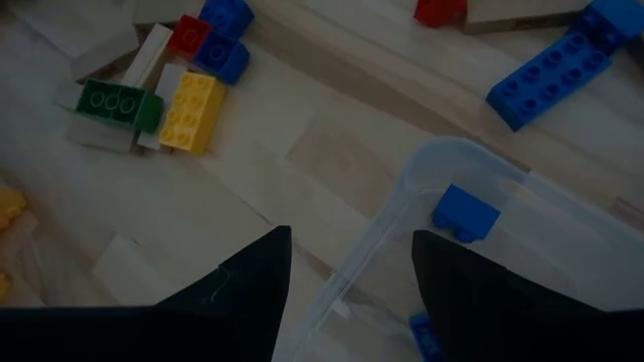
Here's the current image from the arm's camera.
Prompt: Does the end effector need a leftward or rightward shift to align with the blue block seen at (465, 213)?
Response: Right!

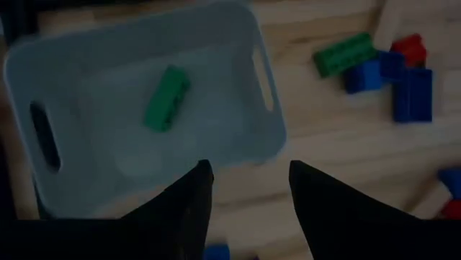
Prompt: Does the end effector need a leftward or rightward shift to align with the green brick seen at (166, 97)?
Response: Left!

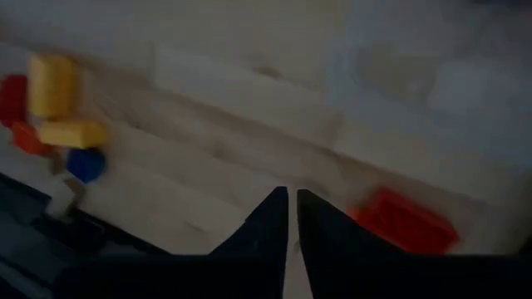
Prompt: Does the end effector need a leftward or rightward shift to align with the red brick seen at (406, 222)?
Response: Right!

